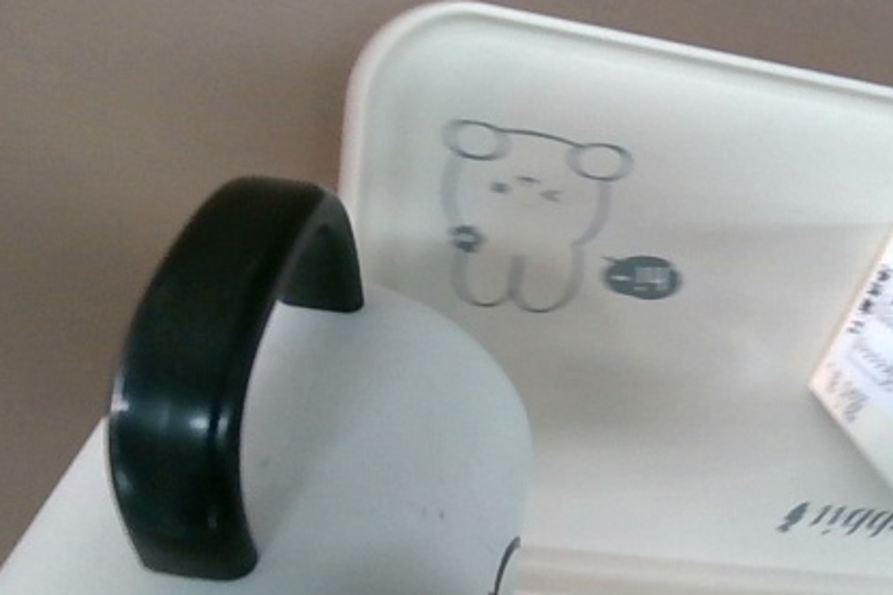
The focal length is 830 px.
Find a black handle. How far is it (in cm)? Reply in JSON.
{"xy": [213, 371], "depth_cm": 9.8}
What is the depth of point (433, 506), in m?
0.140
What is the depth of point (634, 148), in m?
0.272
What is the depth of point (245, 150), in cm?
26.4
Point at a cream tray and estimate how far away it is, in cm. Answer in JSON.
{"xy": [703, 135], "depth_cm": 27.2}
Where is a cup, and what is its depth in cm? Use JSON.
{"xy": [277, 563], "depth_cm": 11.8}
